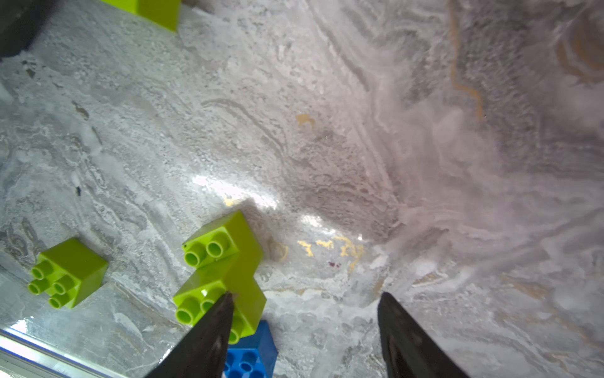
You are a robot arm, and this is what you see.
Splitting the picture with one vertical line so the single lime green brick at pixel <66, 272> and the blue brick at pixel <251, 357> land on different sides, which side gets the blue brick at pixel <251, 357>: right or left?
right
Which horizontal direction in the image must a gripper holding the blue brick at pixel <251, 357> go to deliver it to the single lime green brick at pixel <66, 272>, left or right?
left
